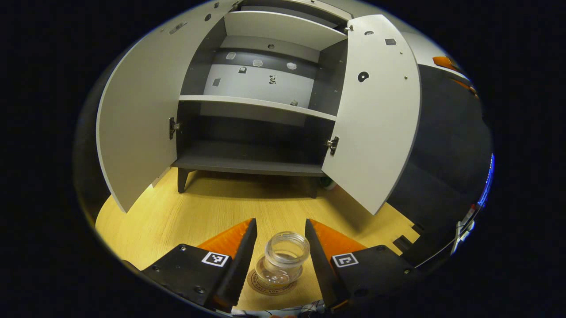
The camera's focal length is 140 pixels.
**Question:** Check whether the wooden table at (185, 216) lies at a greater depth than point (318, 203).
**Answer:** No

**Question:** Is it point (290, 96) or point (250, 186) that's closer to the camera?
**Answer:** Point (250, 186)

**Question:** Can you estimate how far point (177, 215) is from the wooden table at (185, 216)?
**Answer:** 1.1 inches

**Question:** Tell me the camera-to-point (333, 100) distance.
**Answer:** 16.3 inches

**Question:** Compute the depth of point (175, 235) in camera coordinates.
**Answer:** 8.5 inches

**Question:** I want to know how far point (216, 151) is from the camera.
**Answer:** 16.7 inches

